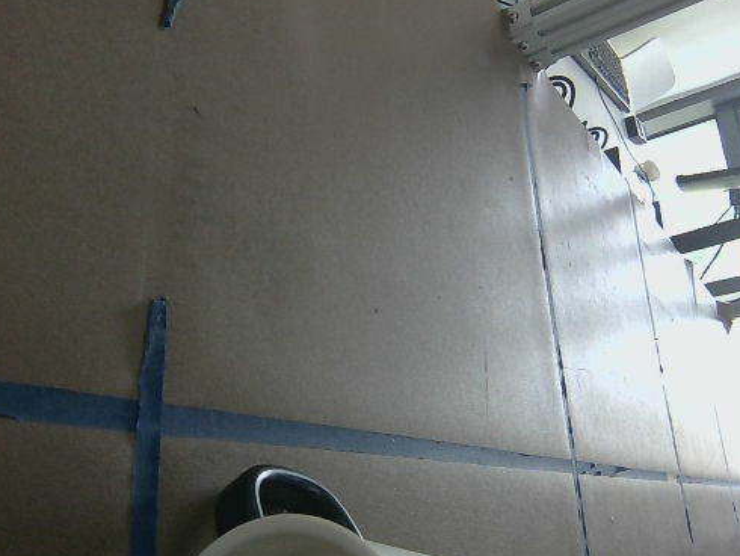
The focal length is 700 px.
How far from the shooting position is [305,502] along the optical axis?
251mm

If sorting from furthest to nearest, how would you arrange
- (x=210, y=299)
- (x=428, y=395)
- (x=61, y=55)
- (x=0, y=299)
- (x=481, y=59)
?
(x=481, y=59) → (x=428, y=395) → (x=210, y=299) → (x=61, y=55) → (x=0, y=299)

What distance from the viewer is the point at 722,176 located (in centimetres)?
115.7

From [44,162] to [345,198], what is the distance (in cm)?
16.0

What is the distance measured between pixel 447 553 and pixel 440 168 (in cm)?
23.2

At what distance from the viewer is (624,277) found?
2.700 ft

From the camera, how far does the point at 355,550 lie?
177 mm

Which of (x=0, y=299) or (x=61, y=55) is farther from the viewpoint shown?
(x=61, y=55)

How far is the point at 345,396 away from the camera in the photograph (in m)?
0.304

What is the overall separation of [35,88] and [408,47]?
0.928 ft

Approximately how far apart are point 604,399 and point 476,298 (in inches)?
10.14

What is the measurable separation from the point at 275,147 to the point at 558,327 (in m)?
0.345

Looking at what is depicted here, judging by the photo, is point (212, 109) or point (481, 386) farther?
point (481, 386)

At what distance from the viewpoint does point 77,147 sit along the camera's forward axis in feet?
0.718

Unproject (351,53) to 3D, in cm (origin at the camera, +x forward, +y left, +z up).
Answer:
(38.4, 1.0, 12.1)

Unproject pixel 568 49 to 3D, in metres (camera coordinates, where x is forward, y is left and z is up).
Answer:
(0.647, -0.180, 0.207)

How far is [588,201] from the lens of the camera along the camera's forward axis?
29.84 inches

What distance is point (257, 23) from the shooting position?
12.48 inches

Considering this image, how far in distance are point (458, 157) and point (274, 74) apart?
0.622 ft

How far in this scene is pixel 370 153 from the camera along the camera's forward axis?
1.231 feet

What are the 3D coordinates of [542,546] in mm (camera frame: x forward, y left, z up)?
(445, -111, -173)

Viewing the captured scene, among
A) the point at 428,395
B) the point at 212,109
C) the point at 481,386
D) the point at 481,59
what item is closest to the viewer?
the point at 212,109

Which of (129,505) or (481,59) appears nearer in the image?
(129,505)
